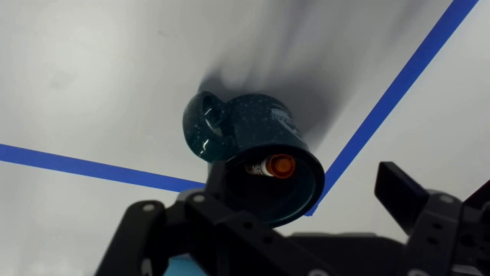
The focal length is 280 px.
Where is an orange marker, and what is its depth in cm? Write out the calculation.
Position in the image: (278, 165)
Edge pixels: (270, 156), (270, 176)
Size in pixels = 176 - 156 = 20 px
Real size ≈ 1.5 cm
Depth = focal length × real size / size in pixels = 280 × 1.5 / 20 = 21.0 cm
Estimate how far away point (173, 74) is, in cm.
26.1
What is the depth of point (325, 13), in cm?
24.4
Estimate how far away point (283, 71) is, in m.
0.272
